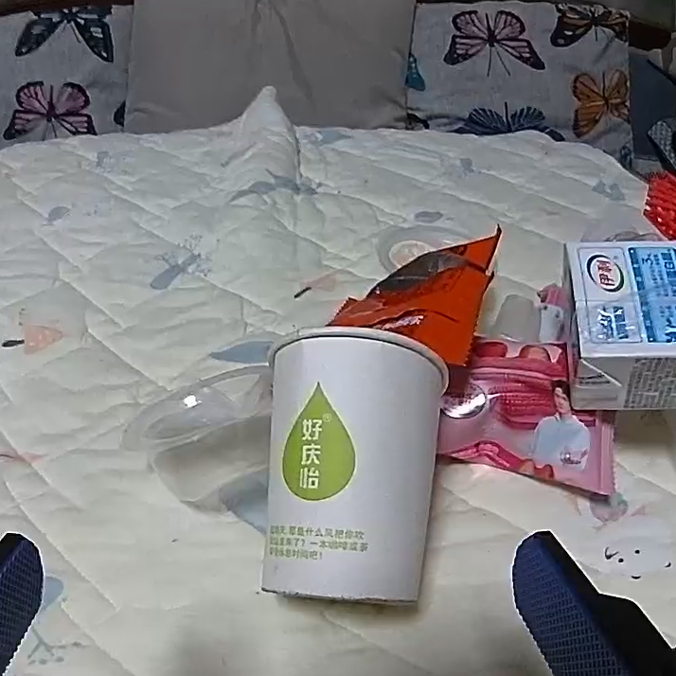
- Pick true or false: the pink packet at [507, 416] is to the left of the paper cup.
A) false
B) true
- A) false
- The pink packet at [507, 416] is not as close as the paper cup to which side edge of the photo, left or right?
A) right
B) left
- B) left
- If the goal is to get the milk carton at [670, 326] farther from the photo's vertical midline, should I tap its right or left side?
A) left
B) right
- A) left
